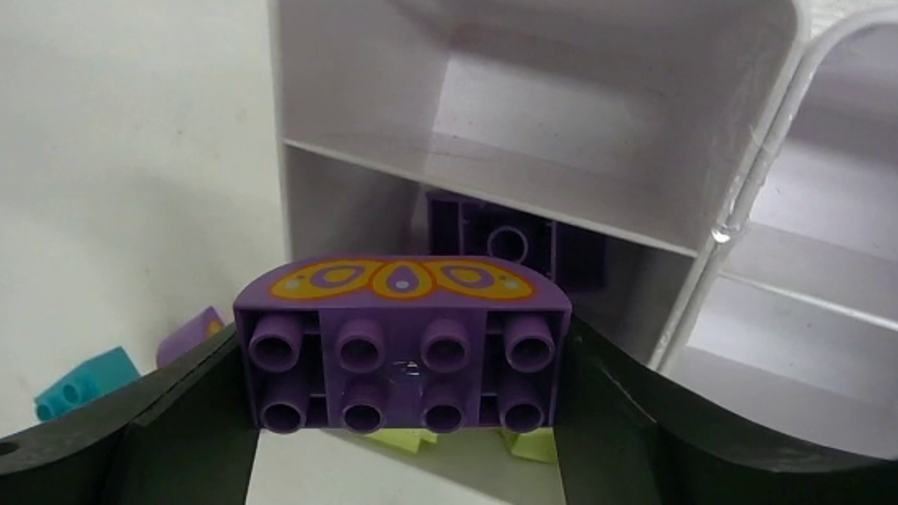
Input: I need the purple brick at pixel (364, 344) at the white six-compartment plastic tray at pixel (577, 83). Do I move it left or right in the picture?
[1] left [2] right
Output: [2]
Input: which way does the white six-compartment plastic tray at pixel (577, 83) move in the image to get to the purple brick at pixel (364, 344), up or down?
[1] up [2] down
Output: [2]
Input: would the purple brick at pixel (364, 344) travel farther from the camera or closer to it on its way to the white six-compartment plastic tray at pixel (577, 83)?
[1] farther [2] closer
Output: [1]
